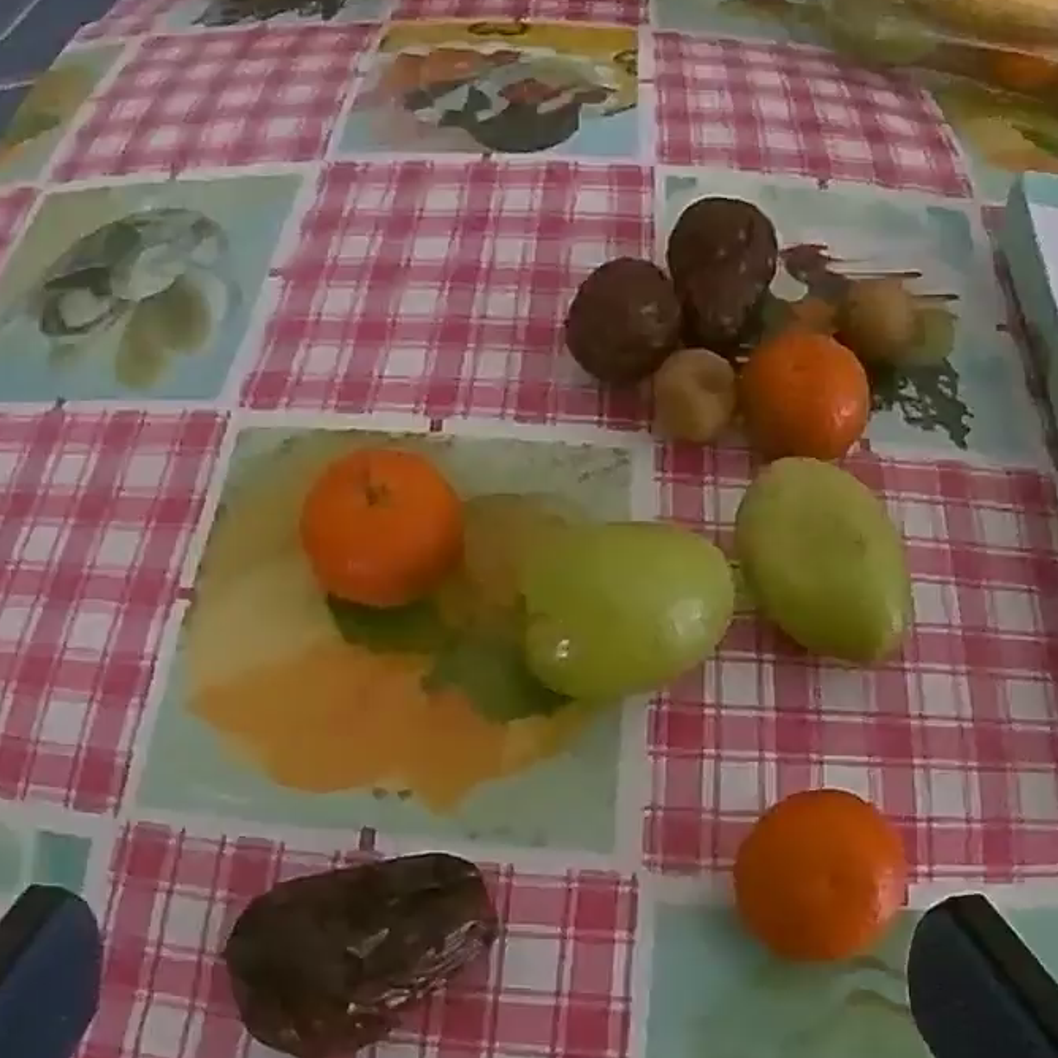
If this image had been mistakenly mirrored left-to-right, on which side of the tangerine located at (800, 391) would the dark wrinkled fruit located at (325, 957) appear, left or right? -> Right.
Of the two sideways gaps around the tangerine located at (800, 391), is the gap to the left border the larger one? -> Yes.
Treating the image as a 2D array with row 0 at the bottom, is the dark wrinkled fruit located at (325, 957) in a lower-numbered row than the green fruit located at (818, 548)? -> Yes.
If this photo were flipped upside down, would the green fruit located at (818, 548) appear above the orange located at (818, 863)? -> No.
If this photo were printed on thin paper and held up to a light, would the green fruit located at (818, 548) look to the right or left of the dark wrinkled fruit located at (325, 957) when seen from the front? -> Right.
